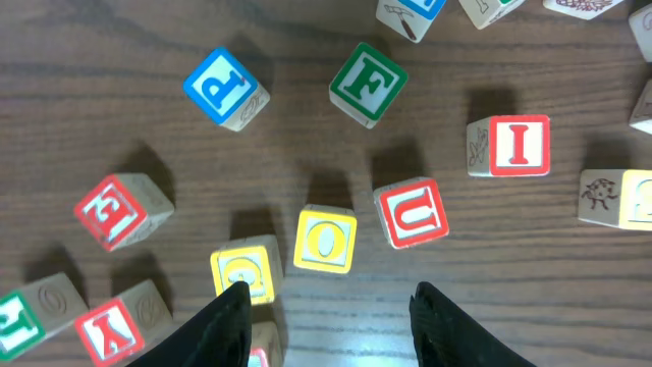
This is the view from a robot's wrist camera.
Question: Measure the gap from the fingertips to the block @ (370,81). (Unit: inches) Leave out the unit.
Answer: 4.4

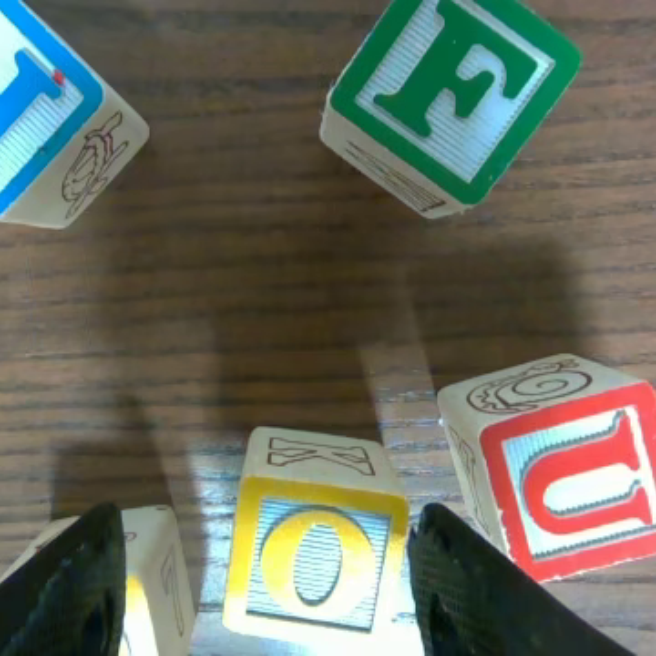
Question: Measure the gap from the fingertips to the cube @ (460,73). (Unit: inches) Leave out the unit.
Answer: 3.1

